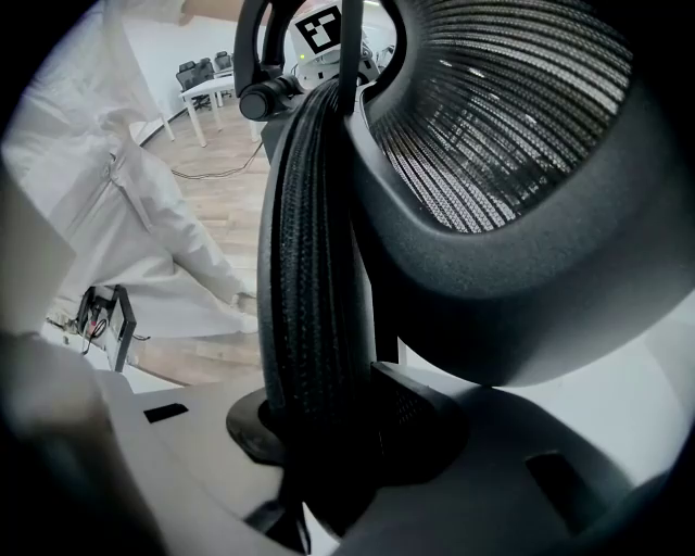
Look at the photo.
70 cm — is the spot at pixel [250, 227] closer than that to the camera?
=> no
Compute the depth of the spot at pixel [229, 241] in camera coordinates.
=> 107.8 cm
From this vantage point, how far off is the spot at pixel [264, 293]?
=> 9.4 cm
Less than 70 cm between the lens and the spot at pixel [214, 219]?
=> no
